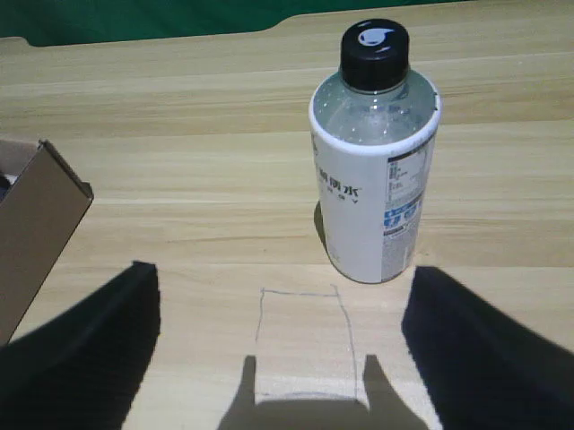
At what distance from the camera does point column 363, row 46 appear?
It's about 19.0 cm away.
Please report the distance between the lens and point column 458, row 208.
35.2 cm from the camera.
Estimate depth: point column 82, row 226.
It's 39.8 cm away.
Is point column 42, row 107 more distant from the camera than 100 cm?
No.
